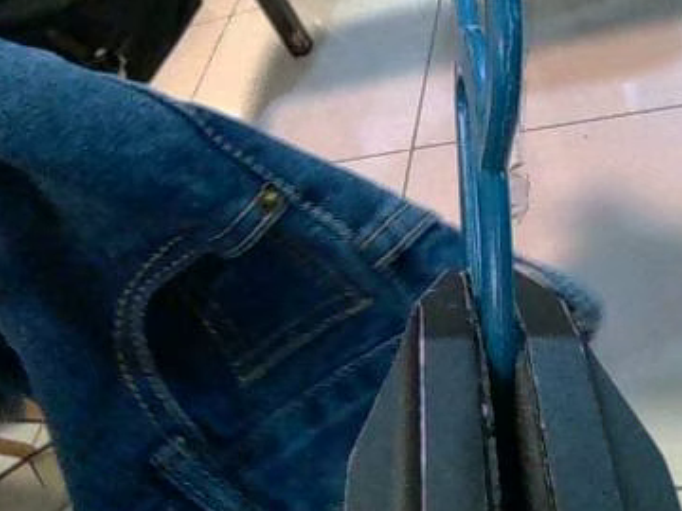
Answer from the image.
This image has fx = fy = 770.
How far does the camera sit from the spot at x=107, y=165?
231 mm
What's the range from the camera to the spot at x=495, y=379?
84 mm
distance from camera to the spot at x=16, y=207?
249 mm
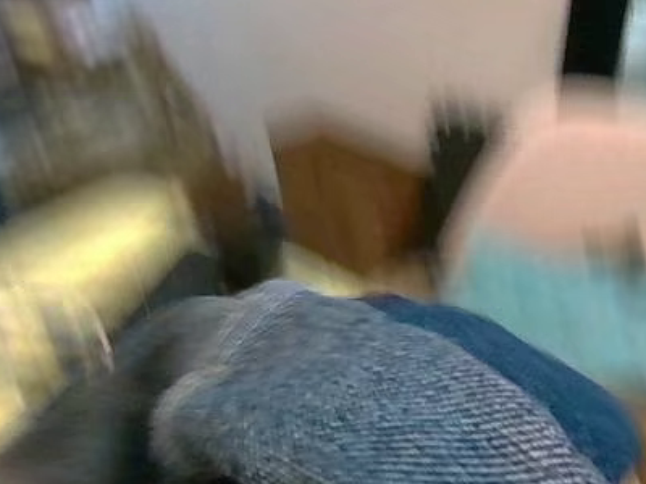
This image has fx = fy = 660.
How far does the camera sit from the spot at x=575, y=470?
61 mm
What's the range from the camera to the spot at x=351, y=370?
71 mm
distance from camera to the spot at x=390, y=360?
71 mm
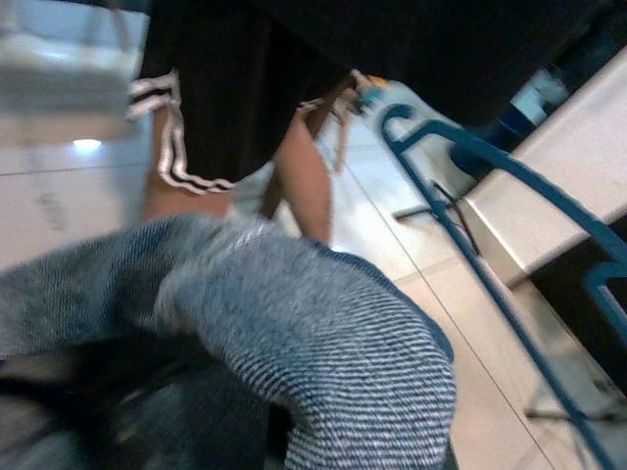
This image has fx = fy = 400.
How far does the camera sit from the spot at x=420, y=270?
1258 mm
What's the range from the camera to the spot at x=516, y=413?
1094 mm
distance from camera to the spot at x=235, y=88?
332 mm
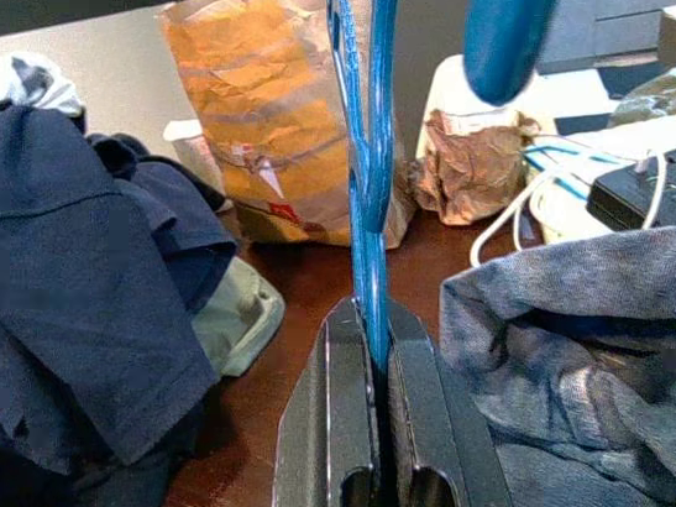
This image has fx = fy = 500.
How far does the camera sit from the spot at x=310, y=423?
73 mm
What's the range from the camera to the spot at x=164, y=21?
421 mm
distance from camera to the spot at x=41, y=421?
277 mm
